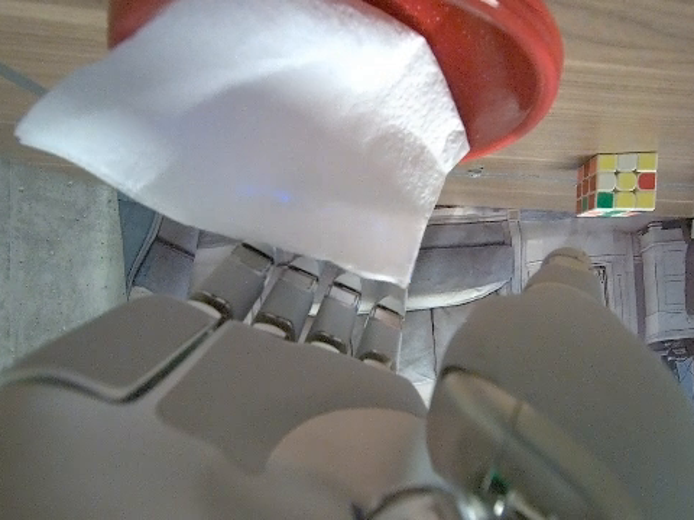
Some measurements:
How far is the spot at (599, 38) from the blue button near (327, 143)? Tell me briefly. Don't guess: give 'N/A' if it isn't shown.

N/A

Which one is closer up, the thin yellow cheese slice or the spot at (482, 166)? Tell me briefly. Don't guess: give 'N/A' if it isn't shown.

N/A

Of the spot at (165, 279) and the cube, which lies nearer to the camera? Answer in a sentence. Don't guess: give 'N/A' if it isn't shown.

In this photo, of the spot at (165, 279) and the cube, the one closer to the camera is the cube.

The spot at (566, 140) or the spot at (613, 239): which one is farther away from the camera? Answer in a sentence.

Of the pair the spot at (566, 140) and the spot at (613, 239), the one farther out is the spot at (613, 239).

